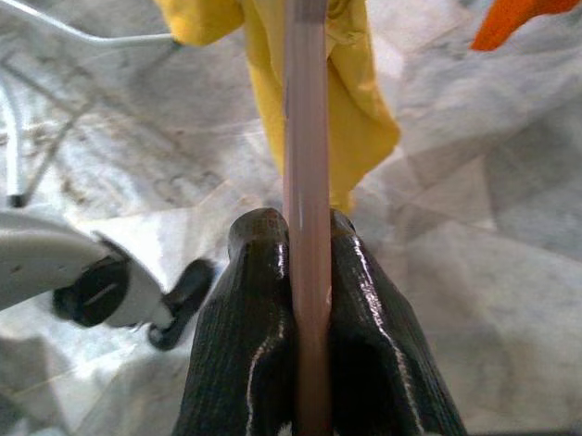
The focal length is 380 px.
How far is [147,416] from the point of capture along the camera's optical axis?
71.5cm

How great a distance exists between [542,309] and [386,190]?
36.1cm

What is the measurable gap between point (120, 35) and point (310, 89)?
1.202m

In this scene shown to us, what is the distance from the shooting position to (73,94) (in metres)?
1.005

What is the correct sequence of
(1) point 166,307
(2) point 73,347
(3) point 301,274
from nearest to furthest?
(3) point 301,274
(1) point 166,307
(2) point 73,347

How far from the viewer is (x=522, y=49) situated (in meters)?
0.891

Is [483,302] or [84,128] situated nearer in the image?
[483,302]

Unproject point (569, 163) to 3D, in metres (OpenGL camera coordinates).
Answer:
(0.610, 0.120, -0.825)

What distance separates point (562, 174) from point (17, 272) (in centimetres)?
97.1

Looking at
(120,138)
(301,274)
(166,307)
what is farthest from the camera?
(120,138)

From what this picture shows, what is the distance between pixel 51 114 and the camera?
99.2 cm

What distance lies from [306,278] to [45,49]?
1334 mm

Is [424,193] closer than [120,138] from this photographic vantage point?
Yes

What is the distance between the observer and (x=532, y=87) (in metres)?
0.866

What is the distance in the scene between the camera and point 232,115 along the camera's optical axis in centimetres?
91.7

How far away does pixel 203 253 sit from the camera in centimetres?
79.2

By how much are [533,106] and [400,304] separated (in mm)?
994

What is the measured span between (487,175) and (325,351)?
0.872 m

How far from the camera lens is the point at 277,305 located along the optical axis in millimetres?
59

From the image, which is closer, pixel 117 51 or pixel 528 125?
pixel 528 125

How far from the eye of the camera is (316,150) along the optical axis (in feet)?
0.218

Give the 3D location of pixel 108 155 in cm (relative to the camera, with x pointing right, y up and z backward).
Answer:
(-44.9, 15.5, -92.5)

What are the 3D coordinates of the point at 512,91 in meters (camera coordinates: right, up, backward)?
(0.509, 0.293, -0.866)
